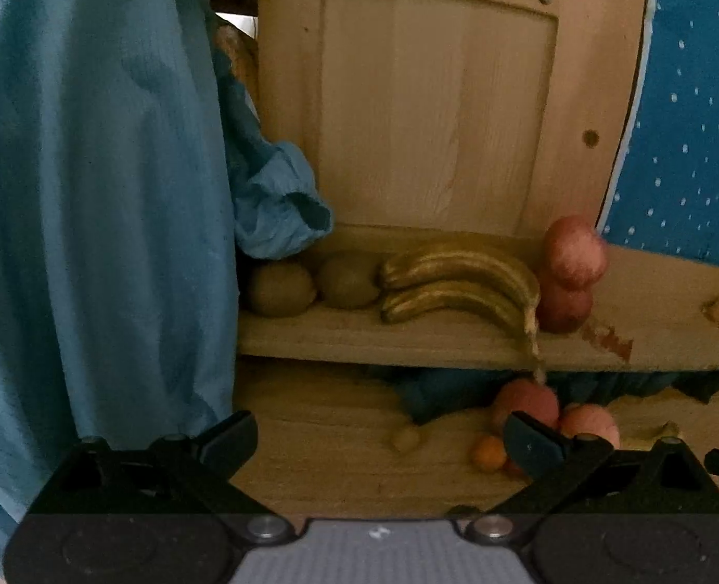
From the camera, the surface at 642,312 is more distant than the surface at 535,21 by 13.5 cm.
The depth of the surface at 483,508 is 26.8 cm.
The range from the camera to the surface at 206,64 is 22.5 cm.
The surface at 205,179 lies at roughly 25.5 cm from the camera.
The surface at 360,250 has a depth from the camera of 36.8 cm.
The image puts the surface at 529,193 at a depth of 35.6 cm.
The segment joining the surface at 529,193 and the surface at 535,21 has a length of 17.7 cm.
